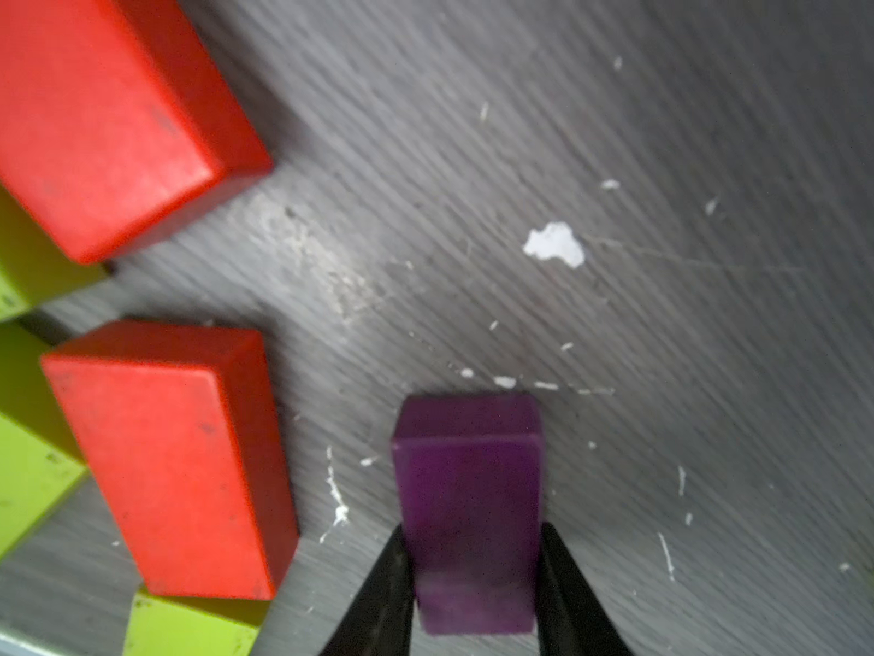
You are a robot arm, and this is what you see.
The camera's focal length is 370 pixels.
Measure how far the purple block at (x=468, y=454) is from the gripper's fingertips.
3.9 cm.
